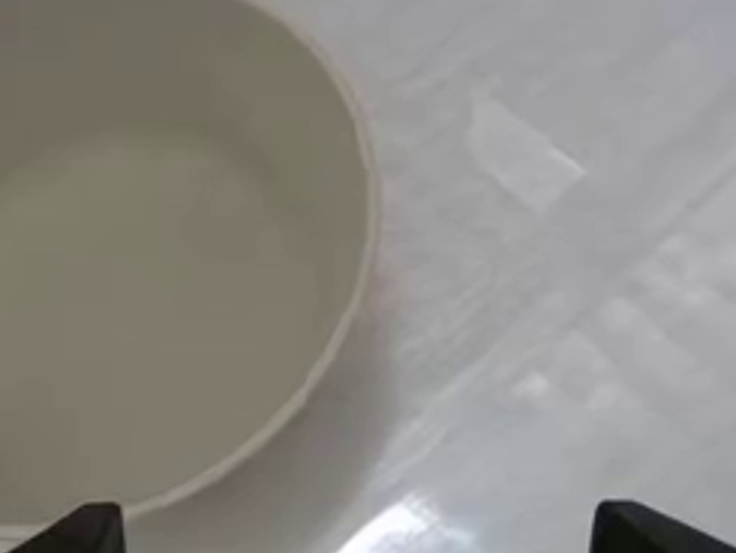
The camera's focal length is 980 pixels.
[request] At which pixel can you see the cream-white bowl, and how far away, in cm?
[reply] (61, 253), 32.6 centimetres
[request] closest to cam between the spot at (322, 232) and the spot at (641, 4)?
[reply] the spot at (322, 232)
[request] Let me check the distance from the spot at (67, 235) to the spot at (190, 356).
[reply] 6.3 centimetres
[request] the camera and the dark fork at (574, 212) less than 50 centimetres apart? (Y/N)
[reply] No dark fork in view, so I can't say.
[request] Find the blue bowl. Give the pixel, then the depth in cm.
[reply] This image doesn't seem to have a blue bowl in it.
